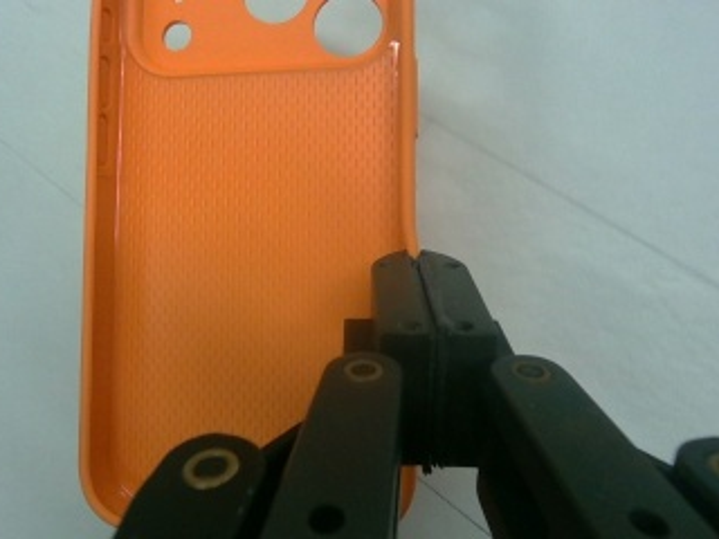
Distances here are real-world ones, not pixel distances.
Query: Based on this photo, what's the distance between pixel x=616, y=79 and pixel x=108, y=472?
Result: 19.2 cm
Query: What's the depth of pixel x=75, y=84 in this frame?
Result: 18.6 cm
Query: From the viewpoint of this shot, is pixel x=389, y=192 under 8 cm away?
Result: No
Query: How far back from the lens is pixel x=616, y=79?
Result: 15.2 cm
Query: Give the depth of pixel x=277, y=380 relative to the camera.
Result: 13.6 cm
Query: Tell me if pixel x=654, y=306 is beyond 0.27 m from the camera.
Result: No
